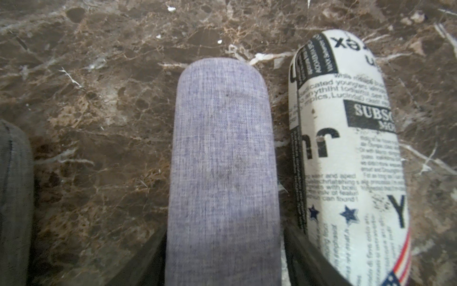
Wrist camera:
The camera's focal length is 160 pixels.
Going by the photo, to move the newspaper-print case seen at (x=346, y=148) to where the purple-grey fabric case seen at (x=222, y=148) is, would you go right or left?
Left
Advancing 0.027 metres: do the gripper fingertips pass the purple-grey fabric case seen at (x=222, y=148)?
Yes
